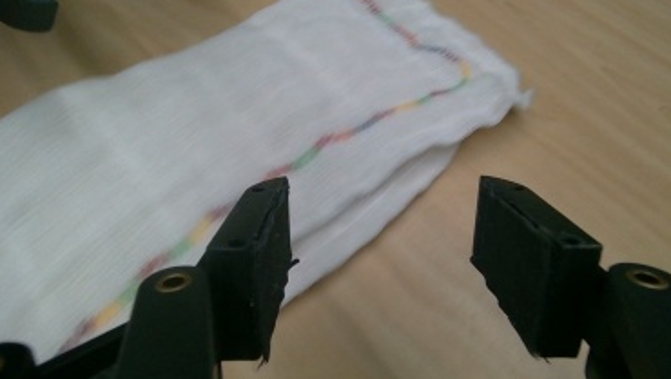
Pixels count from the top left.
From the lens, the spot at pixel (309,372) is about 14 centimeters away.
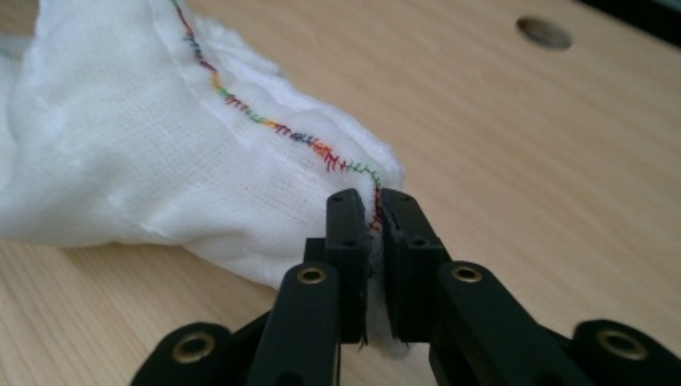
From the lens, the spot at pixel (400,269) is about 7 centimeters away.
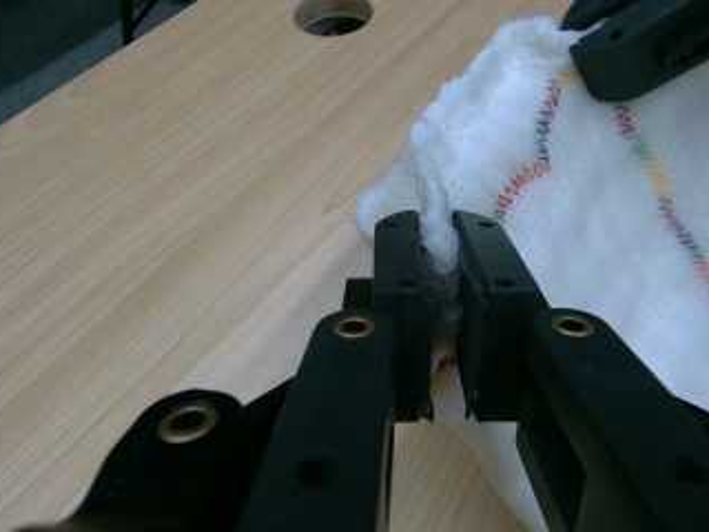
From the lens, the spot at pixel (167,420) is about 6 centimeters away.
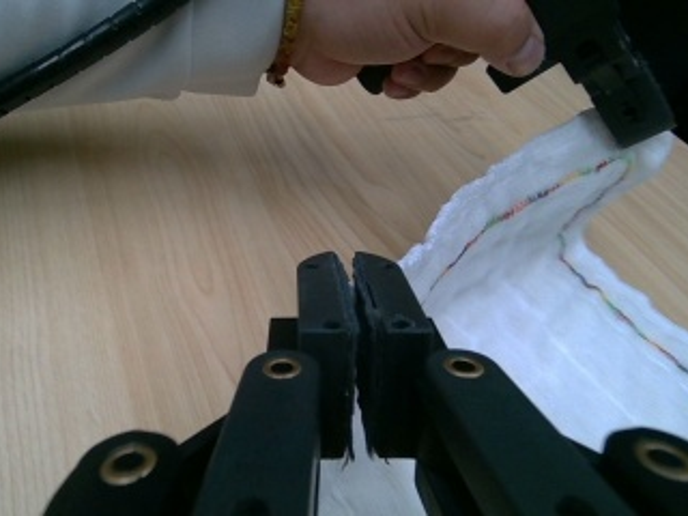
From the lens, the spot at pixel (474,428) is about 6 centimeters away.
